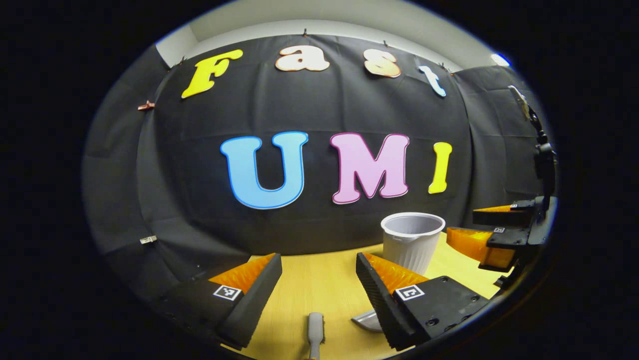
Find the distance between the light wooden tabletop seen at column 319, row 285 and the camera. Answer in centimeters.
The camera is 48.4 centimeters from the light wooden tabletop seen at column 319, row 285.
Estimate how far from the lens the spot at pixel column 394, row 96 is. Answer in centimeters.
Close to 55.9 centimeters.
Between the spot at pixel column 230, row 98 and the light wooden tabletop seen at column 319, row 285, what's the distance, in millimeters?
~891 millimeters
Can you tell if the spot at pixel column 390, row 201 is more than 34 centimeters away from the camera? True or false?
True
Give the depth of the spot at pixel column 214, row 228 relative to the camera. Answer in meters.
It's about 0.584 meters away.
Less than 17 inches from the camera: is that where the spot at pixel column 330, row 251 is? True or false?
False
